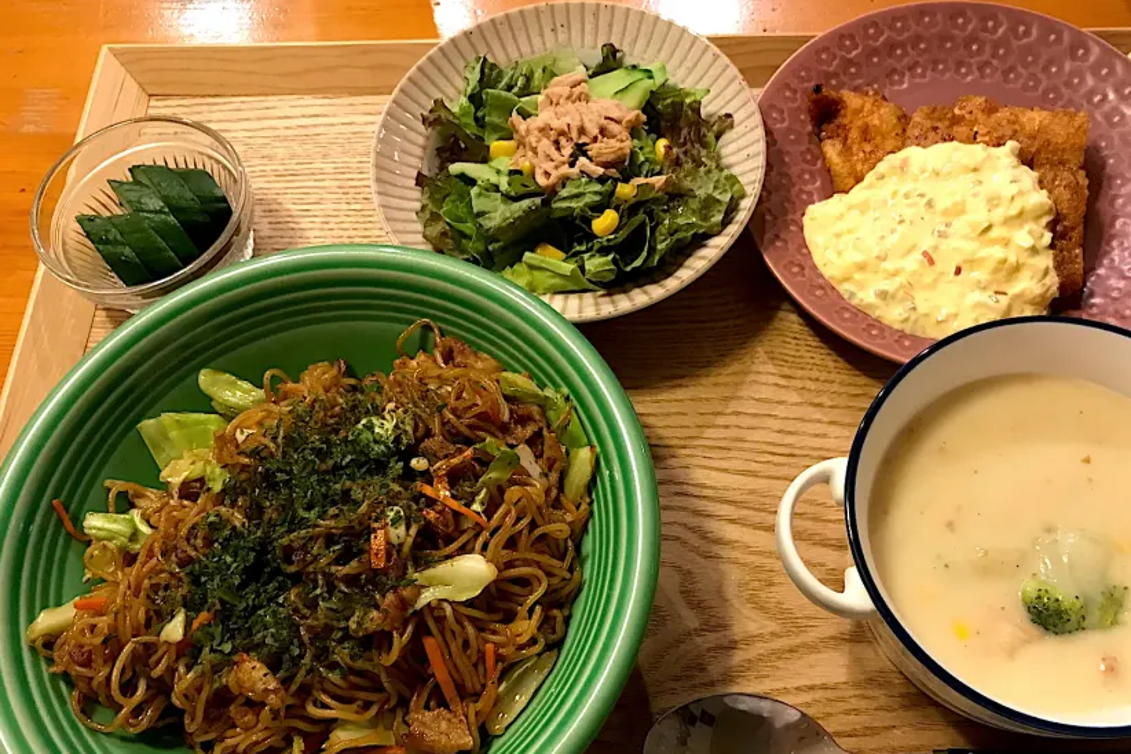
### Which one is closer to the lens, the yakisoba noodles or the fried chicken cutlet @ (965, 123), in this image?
The yakisoba noodles is closest.

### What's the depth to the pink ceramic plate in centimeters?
Estimated at 46.1cm.

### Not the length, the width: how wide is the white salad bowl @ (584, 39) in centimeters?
Something like 13.8cm.

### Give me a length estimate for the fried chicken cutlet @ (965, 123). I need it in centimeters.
Somewhere around 10.4cm.

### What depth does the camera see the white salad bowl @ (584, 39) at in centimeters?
I'd say 46.2cm.

